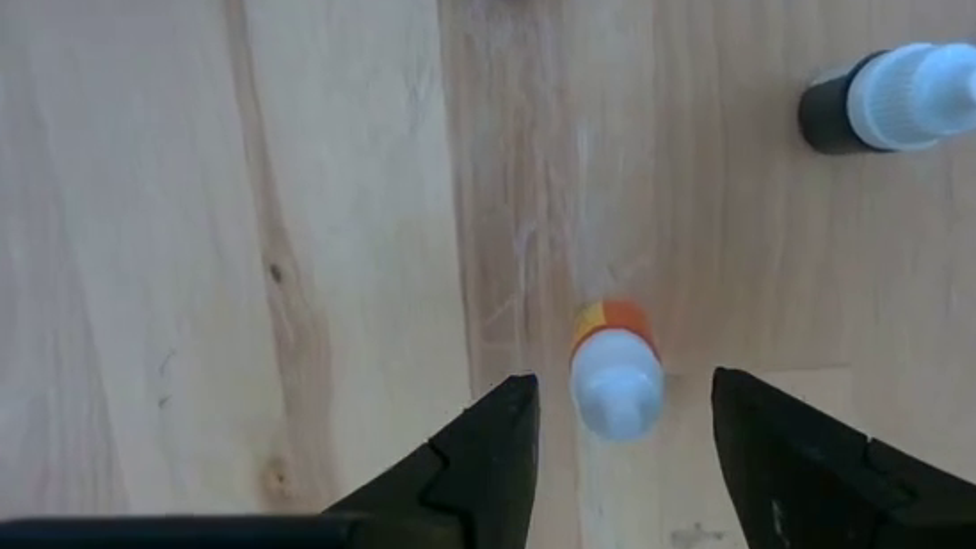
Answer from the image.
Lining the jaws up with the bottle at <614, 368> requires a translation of 2 mm to the left and 7 mm up.
